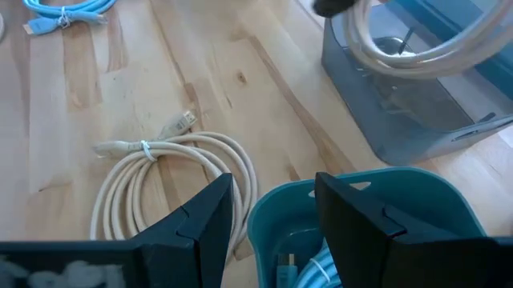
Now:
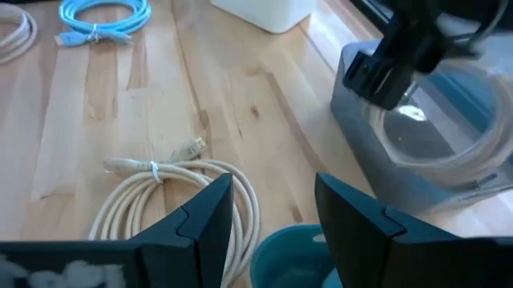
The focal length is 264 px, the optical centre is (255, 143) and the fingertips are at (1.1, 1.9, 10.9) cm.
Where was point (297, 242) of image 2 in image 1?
[295, 198]
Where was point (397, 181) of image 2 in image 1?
[392, 128]
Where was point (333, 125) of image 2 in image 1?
[324, 81]
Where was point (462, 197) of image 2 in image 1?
[458, 134]
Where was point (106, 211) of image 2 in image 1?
[104, 195]
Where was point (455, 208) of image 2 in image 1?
[455, 150]
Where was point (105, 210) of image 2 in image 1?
[103, 194]
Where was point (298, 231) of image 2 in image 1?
[292, 188]
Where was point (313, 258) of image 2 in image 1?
[312, 213]
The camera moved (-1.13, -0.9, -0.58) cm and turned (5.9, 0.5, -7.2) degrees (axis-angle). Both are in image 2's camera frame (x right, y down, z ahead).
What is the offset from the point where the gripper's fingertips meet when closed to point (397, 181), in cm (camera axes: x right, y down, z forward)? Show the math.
In image 1: (392, 128)
Lens distortion: small
Corrected for the turn = (392, 128) rotated by (-5.9, -0.5, 7.2) degrees = (389, 172)
Parallax in y = 172 - 181 = -9 px, too small to triangulate
Depth by eye: about 23.9 cm
Right of the camera: about 13.1 cm
Down from the camera: about 3.4 cm
Offset = (right, down, depth) - fingertips = (13.1, 3.4, 23.9) - (1.1, 1.9, 10.9) = (12.0, 1.5, 13.0) cm
Between the fingers? no
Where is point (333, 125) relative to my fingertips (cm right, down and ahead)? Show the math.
In image 1: (324, 81)
Lens distortion: small
Corrected for the turn = (324, 81) rotated by (-5.9, -0.5, 7.2) degrees = (326, 118)
Parallax in x = 326 - 333 = -7 px, too small to triangulate
Depth by eye: about 34.2 cm
Right of the camera = (x - centre x) * depth / focal length = (333 - 255) * 34.2 / 264 = 10.1 cm
Down from the camera = (y - centre y) * depth / focal length = (125 - 143) * 34.2 / 264 = -2.3 cm
Offset = (right, down, depth) - fingertips = (10.1, -2.3, 34.2) - (1.1, 1.9, 10.9) = (9.0, -4.2, 23.3) cm
Between the fingers? no
